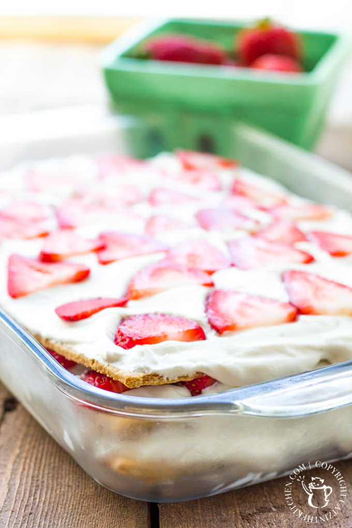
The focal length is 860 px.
Looking at this photo, what's the depth of the sliced strawberry at [245, 311]?
1) 13 inches 2) 26 inches
Answer: 1)
Which is nearer in depth, the graham cracker at [113, 370] or the spot at [81, 249]?
1) the spot at [81, 249] 2) the graham cracker at [113, 370]
Answer: 2)
the depth at the red strawberry at [156, 331]?
1) 18 inches 2) 25 inches 3) 12 inches 4) 9 inches
Answer: 3)
